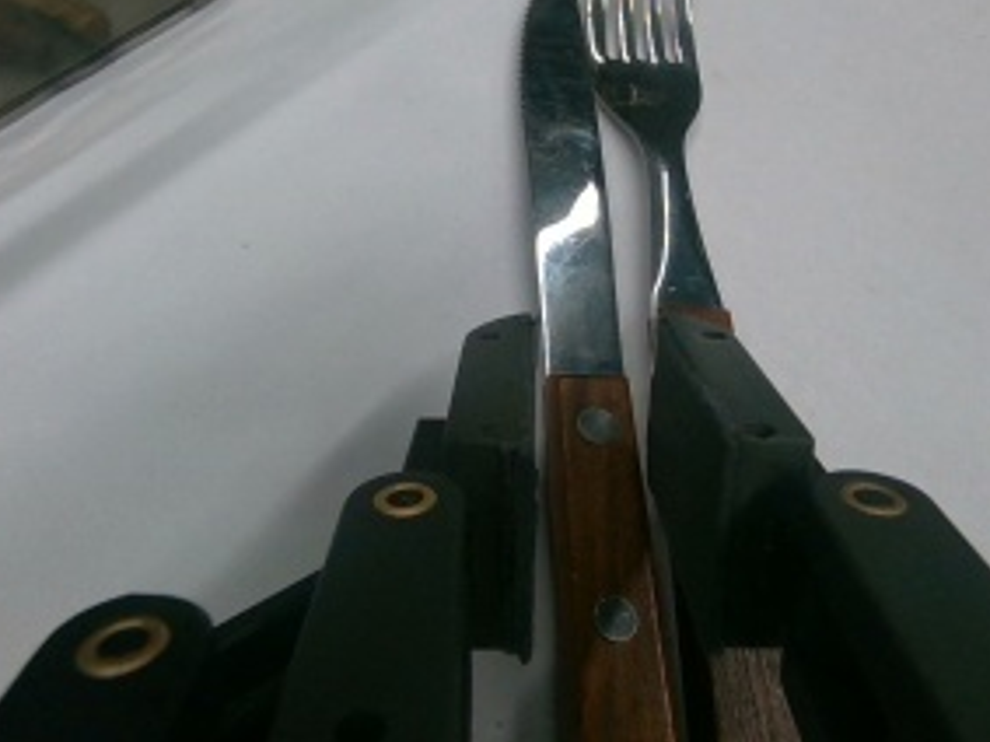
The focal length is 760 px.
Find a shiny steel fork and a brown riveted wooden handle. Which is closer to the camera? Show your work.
Shiny steel fork: pixel (641, 36), depth ≈ 16.8 cm
Brown riveted wooden handle: pixel (620, 687), depth ≈ 8.1 cm
Compare the depths: 8.1 < 16.8
Closer to the camera: brown riveted wooden handle
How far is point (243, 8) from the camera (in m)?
0.16
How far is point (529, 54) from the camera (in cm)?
16.2
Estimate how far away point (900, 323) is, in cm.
14.0
